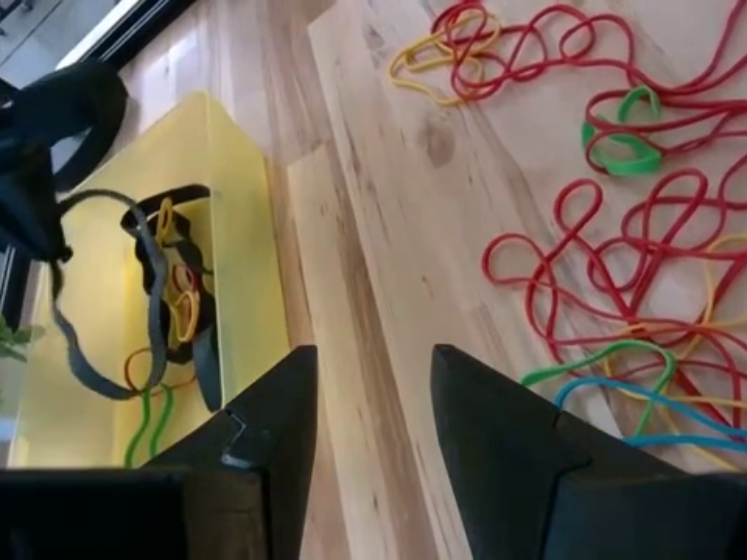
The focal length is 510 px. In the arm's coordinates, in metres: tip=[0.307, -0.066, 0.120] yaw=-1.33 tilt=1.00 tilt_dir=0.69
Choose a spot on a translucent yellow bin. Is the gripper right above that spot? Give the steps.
Translucent yellow bin: at (77, 427)
Going straight down, the gripper lands at: (546, 460)
Error right in the image ≈ -0.305 m
Error up in the image ≈ 0.049 m
Image right, in the arm's axes = (cos(yaw), sin(yaw)) = (cos(-1.33), sin(-1.33)) = (0.238, -0.971)
Image up, in the arm's axes = (-sin(yaw), cos(yaw)) = (0.971, 0.238)
Move = error right * image right + error up * image up = -0.305 * (0.238, -0.971) + 0.049 * (0.971, 0.238) = (-0.025, 0.308) m
New position = tip + move = (0.307, -0.066) + (-0.025, 0.308) = (0.282, 0.242) m
Distance to move = sqrt((-0.025)^2 + 0.308^2) = 0.309 m
Lined up (within 0.02 m)? 0.309 >= 0.02, so no
